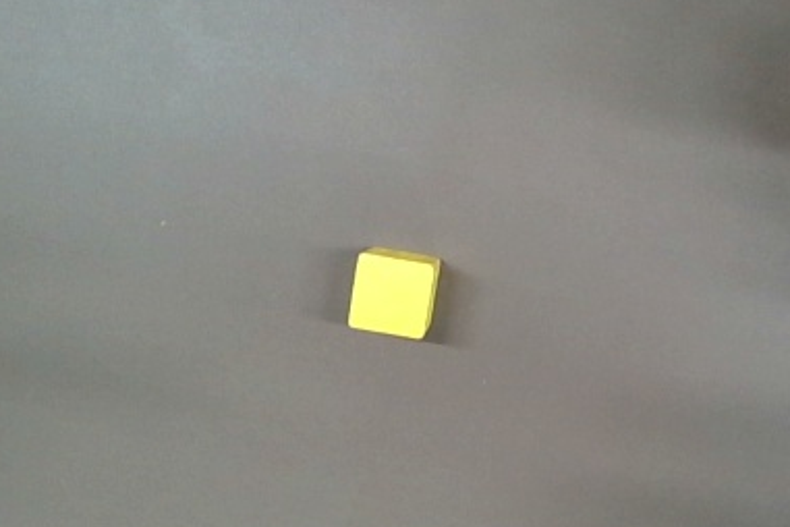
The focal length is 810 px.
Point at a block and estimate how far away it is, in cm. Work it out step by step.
Position in the image: (395, 295)
Edges: (350, 287), (438, 299)
Size in the image = √((438 - 350)² + (299 - 287)²) = 89 px
True size ≈ 5.7 cm
Depth = focal length × true size / size in the image = 810 × 5.7 / 89 = 51.9 cm
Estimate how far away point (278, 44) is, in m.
0.542
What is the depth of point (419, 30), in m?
0.539
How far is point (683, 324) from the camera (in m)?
0.564
